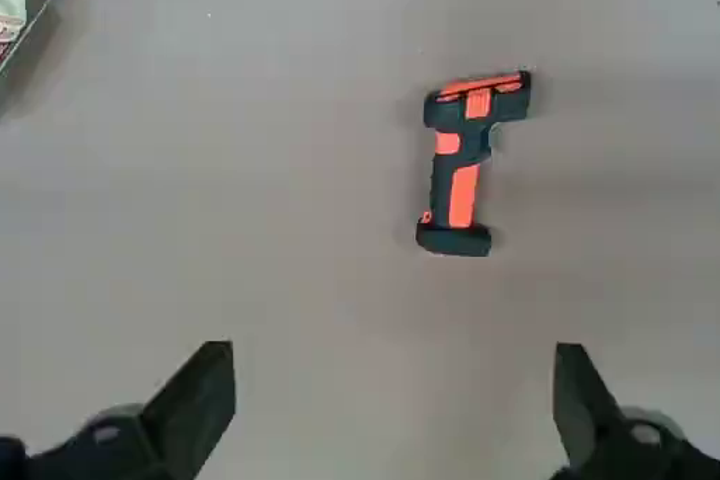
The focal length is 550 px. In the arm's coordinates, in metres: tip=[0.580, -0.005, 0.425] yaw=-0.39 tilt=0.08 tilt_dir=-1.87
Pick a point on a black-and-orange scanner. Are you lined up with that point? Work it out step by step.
Black-and-orange scanner: at (465, 163)
Going straight down, the gripper lands at: (422, 140)
Offset right in the image ≈ 0.043 m
Offset up in the image ≈ -0.017 m
Image right, in the arm's axes = (cos(yaw), sin(yaw)) = (cos(-0.39), sin(-0.39)) = (0.925, -0.380)
Image up, in the arm's axes = (-sin(yaw), cos(yaw)) = (0.380, 0.925)
Move = offset right · image right + offset up · image up = 0.043 · (0.925, -0.380) + (-0.017) · (0.380, 0.925) = (0.033, -0.032) m
New position = tip + move = (0.580, -0.005) + (0.033, -0.032) = (0.613, -0.037) m
Length of the move = √(0.033² + (-0.032)²) = 0.046 m
Lined up (within 0.02 m)? 0.046 ≥ 0.02, so no
